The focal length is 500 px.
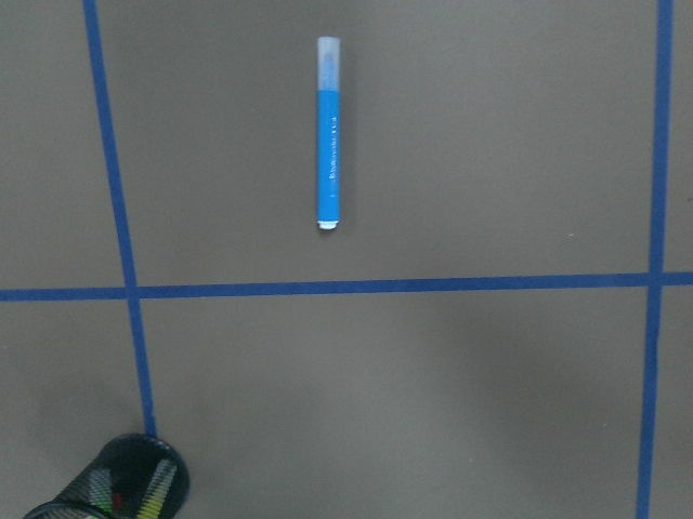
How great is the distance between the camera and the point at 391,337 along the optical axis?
38.4 cm

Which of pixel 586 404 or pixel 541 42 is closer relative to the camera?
pixel 541 42

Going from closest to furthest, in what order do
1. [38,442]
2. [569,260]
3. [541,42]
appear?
[541,42] < [569,260] < [38,442]

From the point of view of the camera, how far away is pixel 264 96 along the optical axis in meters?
0.361

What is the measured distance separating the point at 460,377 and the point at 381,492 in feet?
0.385

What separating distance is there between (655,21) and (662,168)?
98 millimetres

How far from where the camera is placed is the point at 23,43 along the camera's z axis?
37.0 centimetres

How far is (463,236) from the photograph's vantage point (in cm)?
36.5

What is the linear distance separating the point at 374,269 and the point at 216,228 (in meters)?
0.124

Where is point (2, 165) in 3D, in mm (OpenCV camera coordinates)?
(-268, -72, 387)

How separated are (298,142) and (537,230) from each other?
185 millimetres

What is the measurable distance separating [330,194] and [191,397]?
203mm

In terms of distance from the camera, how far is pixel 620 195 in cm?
35.1

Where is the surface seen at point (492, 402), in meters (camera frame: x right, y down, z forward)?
(0.112, 0.112, 0.386)

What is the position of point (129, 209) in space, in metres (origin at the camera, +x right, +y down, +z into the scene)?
(-0.167, -0.037, 0.384)

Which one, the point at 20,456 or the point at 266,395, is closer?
the point at 266,395

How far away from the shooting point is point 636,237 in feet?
1.166

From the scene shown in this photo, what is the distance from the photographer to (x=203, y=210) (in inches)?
14.91

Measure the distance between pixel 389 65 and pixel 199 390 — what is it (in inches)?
11.44

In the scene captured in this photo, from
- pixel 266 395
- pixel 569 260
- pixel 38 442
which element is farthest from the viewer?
pixel 38 442

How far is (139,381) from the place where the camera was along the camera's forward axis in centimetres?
40.8

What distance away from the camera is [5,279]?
0.403 meters

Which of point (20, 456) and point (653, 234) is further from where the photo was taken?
point (20, 456)
